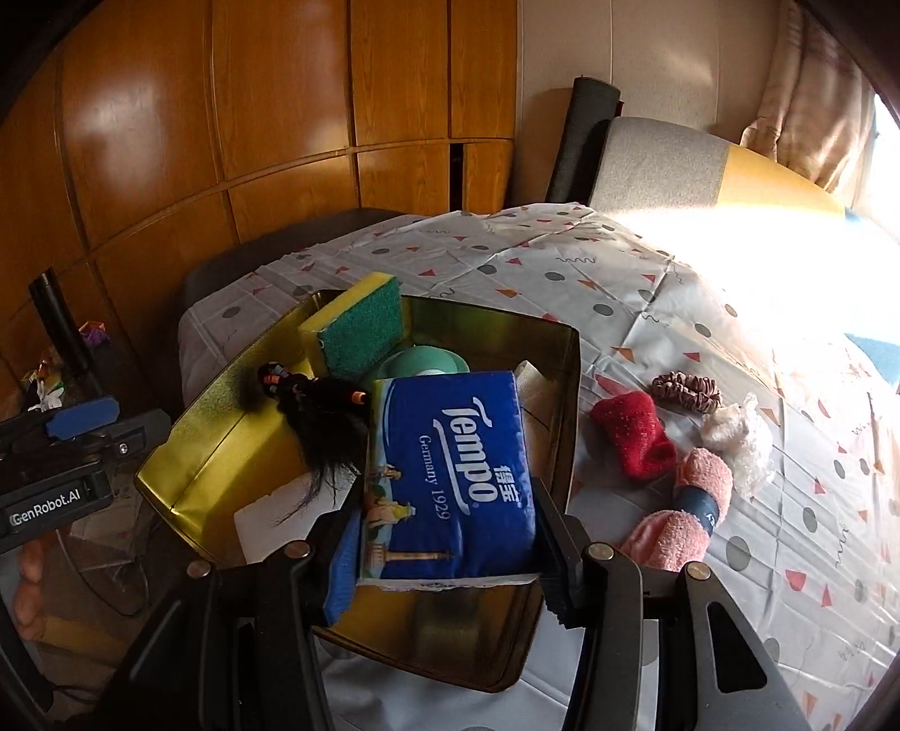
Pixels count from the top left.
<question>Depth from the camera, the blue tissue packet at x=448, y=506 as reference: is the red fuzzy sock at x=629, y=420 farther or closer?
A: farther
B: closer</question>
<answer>A</answer>
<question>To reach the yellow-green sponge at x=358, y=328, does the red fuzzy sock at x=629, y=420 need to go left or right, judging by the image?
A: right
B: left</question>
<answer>B</answer>
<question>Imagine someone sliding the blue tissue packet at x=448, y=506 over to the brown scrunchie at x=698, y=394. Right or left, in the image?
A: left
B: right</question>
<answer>B</answer>
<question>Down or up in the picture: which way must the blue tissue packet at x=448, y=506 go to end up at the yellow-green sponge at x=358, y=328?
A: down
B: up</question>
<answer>B</answer>
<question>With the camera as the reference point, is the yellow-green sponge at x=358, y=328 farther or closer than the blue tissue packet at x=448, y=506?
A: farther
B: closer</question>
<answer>A</answer>
